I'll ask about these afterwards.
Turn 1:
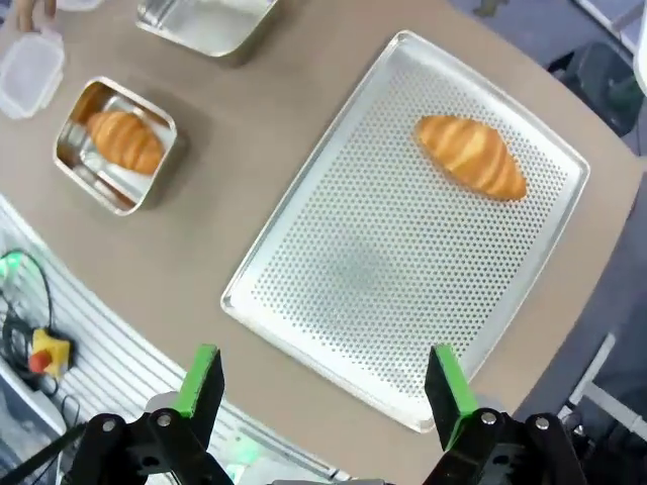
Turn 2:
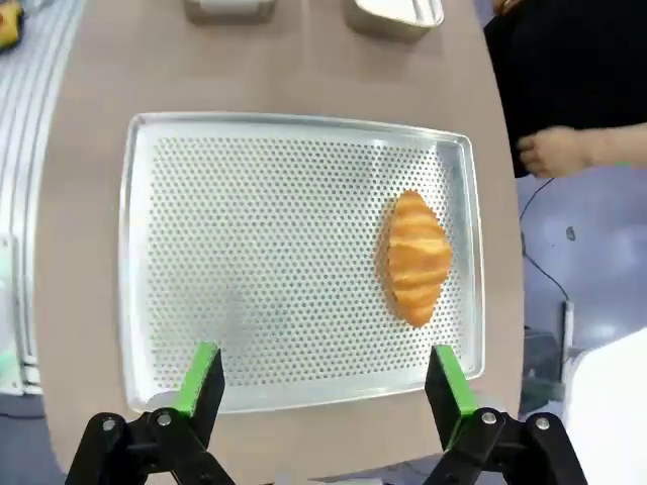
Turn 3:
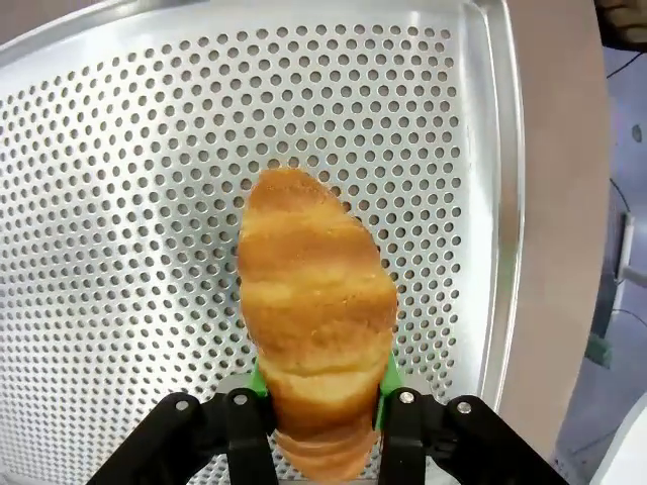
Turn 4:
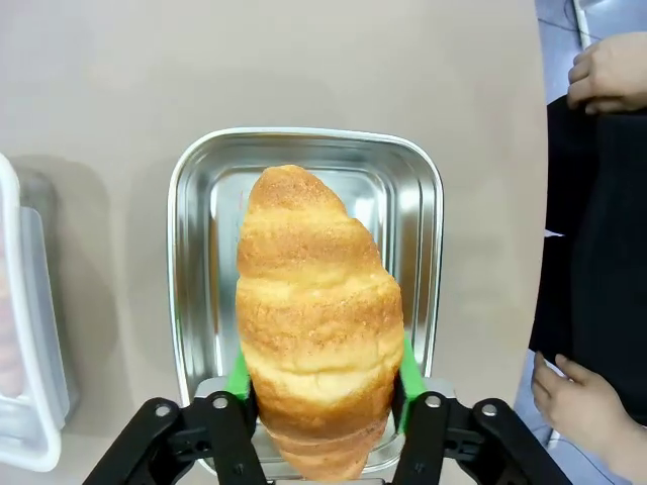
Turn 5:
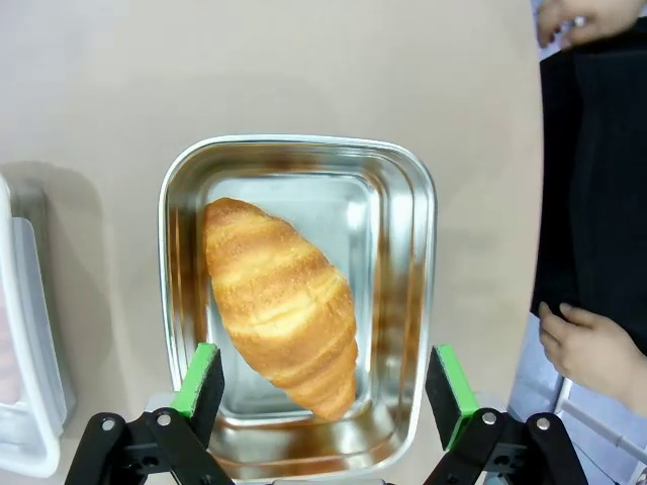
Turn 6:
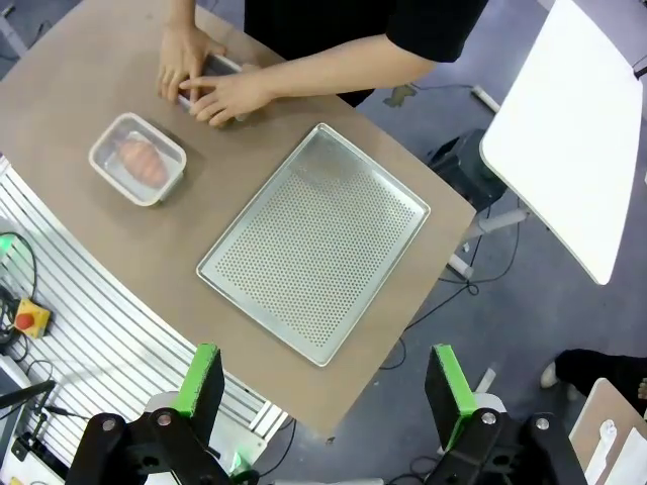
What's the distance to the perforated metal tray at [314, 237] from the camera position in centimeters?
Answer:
~71.6 cm
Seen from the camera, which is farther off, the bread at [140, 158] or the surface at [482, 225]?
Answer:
the surface at [482, 225]
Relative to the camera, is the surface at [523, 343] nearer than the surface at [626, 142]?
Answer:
no
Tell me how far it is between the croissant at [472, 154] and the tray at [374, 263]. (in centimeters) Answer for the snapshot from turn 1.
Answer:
~16.4 cm
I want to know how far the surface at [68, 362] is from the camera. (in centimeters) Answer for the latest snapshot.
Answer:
~70.4 cm
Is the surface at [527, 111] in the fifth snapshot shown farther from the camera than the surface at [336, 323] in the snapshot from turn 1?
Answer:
no
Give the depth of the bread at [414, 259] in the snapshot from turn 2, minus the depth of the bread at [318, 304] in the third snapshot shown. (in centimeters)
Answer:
25.4 cm
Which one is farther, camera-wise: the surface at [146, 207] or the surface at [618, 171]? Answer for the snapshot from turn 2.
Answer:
the surface at [618, 171]
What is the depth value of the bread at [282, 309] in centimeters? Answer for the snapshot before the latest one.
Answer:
~16.9 cm
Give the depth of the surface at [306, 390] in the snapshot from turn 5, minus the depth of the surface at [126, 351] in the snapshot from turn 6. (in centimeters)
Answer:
-55.3 cm
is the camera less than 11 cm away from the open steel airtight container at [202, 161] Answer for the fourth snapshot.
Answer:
no
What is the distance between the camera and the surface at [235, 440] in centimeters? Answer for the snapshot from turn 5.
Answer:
~20.4 cm
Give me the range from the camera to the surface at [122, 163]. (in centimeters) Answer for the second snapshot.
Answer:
~33.7 cm
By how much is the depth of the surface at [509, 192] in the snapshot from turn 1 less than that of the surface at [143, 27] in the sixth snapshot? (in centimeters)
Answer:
33.2 cm
